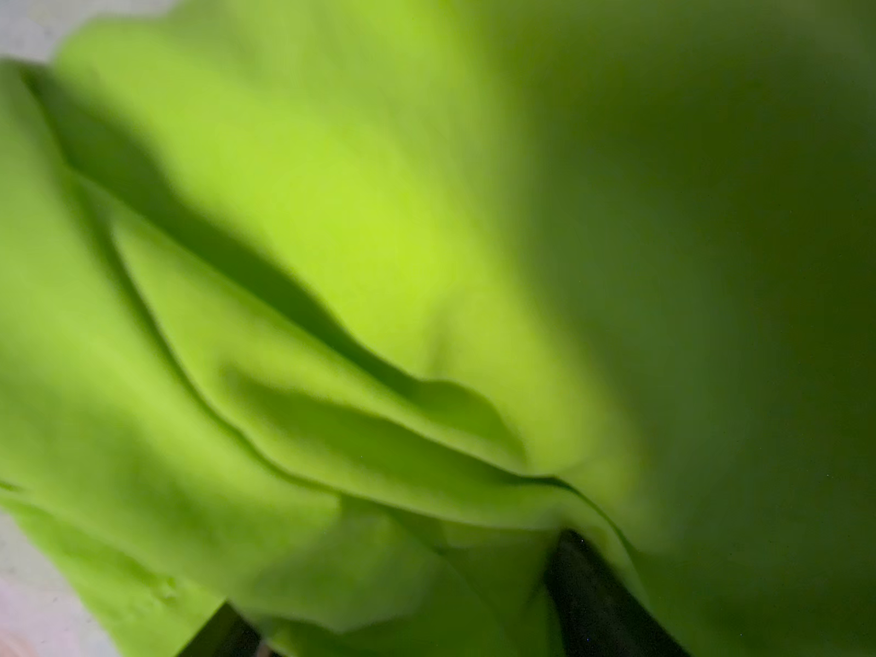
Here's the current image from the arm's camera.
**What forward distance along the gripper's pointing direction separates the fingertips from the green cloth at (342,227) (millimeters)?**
10 millimeters

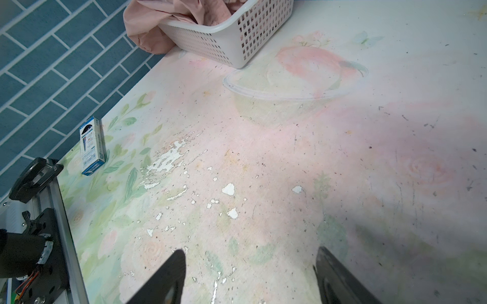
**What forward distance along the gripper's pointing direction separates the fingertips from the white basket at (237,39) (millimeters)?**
314 millimeters

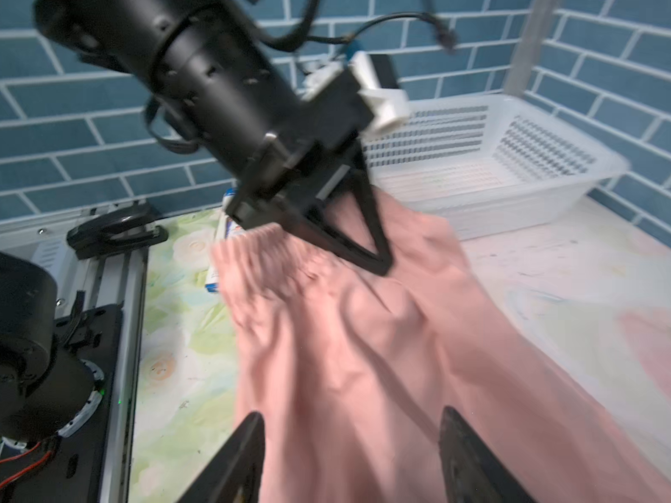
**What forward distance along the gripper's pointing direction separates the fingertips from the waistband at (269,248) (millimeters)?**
85 millimeters

